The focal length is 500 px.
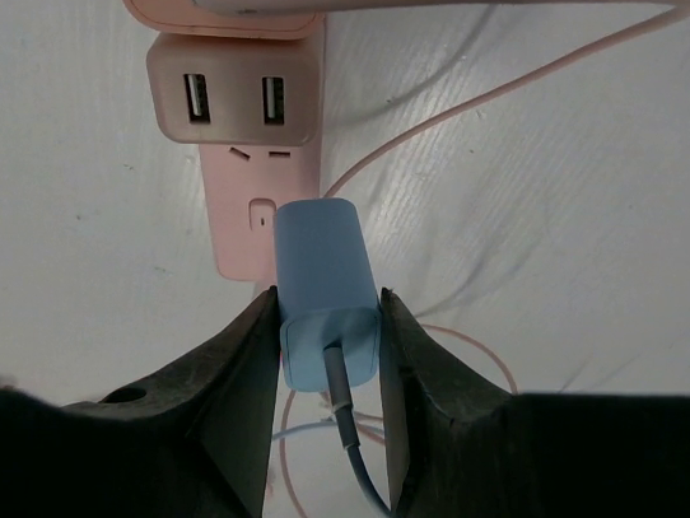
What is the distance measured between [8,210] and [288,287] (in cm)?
16.8

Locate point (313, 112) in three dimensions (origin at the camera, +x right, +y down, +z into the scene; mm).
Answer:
(-8, -36, 123)

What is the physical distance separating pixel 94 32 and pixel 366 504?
1.436 ft

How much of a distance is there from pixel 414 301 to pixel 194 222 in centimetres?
12.3

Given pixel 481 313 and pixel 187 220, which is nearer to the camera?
pixel 187 220

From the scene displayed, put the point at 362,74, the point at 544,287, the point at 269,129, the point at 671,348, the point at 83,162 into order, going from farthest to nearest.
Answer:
the point at 671,348 → the point at 544,287 → the point at 83,162 → the point at 362,74 → the point at 269,129

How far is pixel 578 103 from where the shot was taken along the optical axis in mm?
197

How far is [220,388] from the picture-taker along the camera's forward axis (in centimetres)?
8.4

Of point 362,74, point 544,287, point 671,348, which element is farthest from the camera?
point 671,348

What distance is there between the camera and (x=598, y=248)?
252mm

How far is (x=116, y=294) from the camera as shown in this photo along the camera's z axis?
266 millimetres

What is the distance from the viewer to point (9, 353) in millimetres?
299

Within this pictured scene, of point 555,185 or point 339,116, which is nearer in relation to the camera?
point 339,116

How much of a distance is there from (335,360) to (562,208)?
0.15 meters

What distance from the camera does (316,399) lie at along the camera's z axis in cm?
34.0

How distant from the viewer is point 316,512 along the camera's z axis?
47.7cm

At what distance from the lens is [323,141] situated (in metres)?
0.21

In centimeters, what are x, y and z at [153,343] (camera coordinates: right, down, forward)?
(-11.2, 4.9, 29.5)

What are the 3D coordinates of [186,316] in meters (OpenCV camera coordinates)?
(-0.088, 0.032, 0.279)

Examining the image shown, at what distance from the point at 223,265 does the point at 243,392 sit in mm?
123

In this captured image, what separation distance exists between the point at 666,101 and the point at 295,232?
0.533 ft

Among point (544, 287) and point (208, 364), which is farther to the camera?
point (544, 287)

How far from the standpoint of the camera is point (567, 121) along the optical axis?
0.20m
